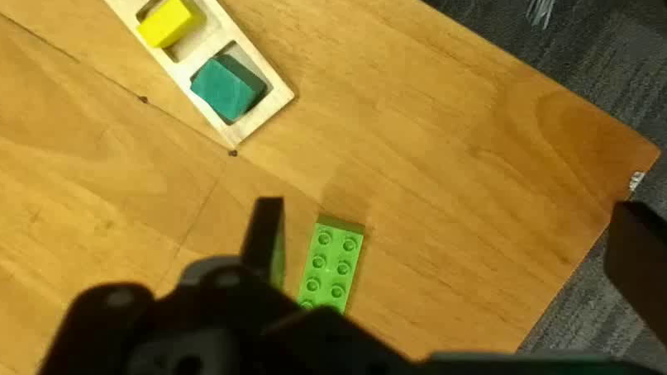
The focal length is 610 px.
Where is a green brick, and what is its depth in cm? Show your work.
Location: (331, 264)
Endpoints: (306, 258), (356, 270)
Size in pixels = √((356 - 306)² + (270 - 258)²) = 51 px
Actual size ≈ 3.2 cm
Depth = focal length × actual size / size in pixels = 610 × 3.2 / 51 = 38.3 cm
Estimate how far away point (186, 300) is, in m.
0.115
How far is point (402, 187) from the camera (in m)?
0.389
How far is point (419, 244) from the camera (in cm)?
39.4
